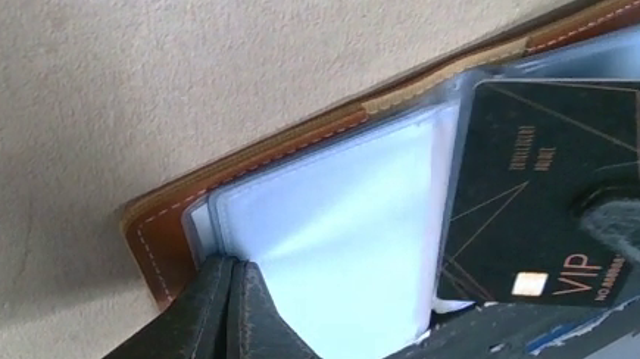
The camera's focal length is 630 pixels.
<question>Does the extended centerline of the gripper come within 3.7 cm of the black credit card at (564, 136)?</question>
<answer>no</answer>
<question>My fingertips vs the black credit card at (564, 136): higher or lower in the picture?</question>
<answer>lower</answer>
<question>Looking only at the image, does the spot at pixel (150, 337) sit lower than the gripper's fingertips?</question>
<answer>yes</answer>
